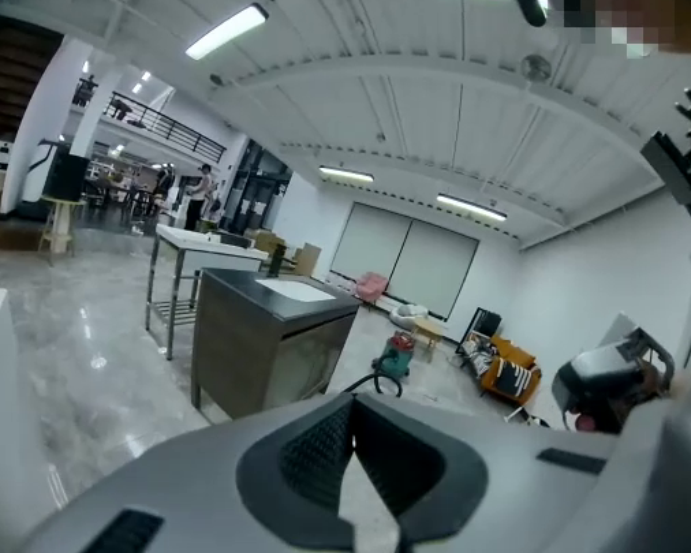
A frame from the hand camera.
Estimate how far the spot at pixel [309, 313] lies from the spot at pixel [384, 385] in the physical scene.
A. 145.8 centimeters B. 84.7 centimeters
A. 145.8 centimeters
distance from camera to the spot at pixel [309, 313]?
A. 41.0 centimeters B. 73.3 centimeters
B. 73.3 centimeters
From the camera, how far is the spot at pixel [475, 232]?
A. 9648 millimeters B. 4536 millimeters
B. 4536 millimeters
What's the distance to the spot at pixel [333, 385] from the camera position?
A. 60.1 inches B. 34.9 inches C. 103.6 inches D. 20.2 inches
A. 60.1 inches
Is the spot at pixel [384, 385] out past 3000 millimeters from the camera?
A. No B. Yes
A. No
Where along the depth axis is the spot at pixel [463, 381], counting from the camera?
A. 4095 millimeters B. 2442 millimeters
B. 2442 millimeters
